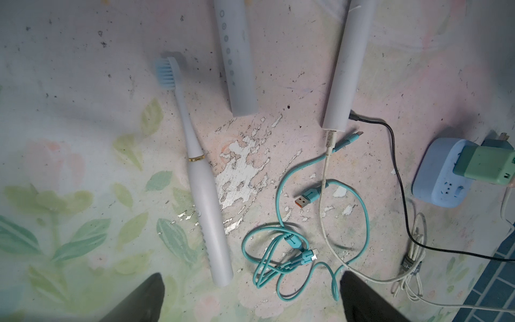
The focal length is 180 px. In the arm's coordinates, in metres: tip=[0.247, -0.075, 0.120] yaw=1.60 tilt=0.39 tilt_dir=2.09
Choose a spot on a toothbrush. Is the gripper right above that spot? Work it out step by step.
Toothbrush: at (202, 186)
Where the gripper would land: (220, 201)
Offset right in the image: about -0.015 m
Offset up in the image: about 0.017 m
Image right, in the arm's axes = (cos(yaw), sin(yaw)) = (cos(1.60), sin(1.60)) = (-0.029, 1.000)
Image up, in the arm's axes = (-sin(yaw), cos(yaw)) = (-1.000, -0.029)
Move = offset right * image right + offset up * image up = -0.015 * (-0.029, 1.000) + 0.017 * (-1.000, -0.029) = (-0.017, -0.015) m
Goal = tip + move = (0.247, -0.075) + (-0.017, -0.015) = (0.230, -0.090) m
Distance to move = sqrt((-0.017)^2 + (-0.015)^2) = 0.023 m
Lined up (within 0.02 m)? 0.023 >= 0.02, so no
